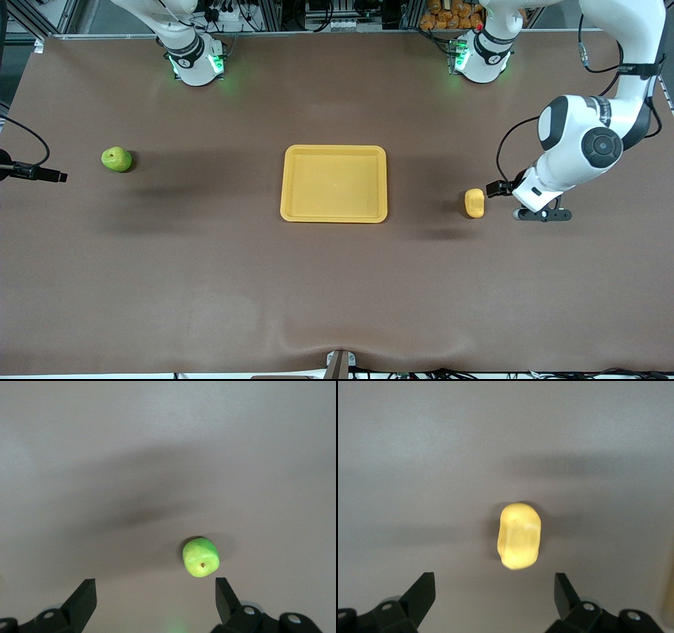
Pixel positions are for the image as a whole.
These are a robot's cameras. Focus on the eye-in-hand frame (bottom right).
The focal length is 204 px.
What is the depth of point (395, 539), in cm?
29.4
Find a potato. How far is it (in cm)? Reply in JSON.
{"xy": [519, 536], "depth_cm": 23.9}
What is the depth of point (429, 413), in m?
0.25
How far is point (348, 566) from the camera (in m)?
0.30
